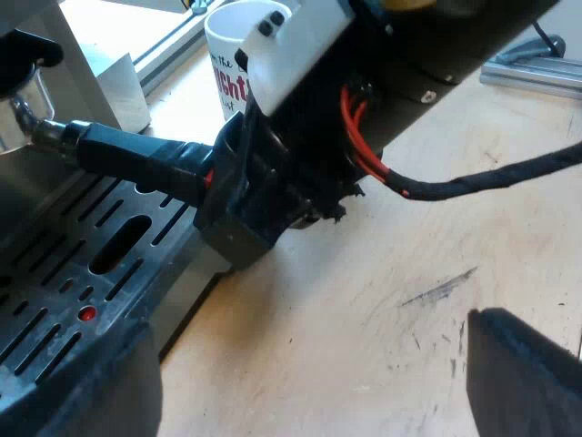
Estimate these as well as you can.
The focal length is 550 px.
I need to know which of the spot at (320, 236) and the spot at (105, 394) is farther from the camera. Answer in a sentence.

Of the spot at (320, 236) and the spot at (105, 394), the one farther from the camera is the spot at (320, 236).

Using depth, how far is the spot at (105, 394) from the spot at (123, 30) in cm? Answer in a sentence.

As the crow flies, the spot at (105, 394) to the spot at (123, 30) is 71.1 cm.

the spot at (54, 257) further from lens than the spot at (123, 30)
Return a boolean.

false

Order the spot at (427, 227) and the spot at (508, 336) by distance to the camera: which is closest? Answer in a sentence.

Checking the spot at (427, 227) against the spot at (508, 336), the one with less depth is the spot at (508, 336).

Compute the depth of the spot at (51, 382) in camera coordinates. (in cm) Answer in a sentence.

Measured from the camera, the spot at (51, 382) is 8.9 cm away.

Please compute the straight-line distance between the spot at (427, 227) and the spot at (51, 382). (in cm) Answer in a sentence.

The spot at (427, 227) and the spot at (51, 382) sit about 38.5 cm from each other.

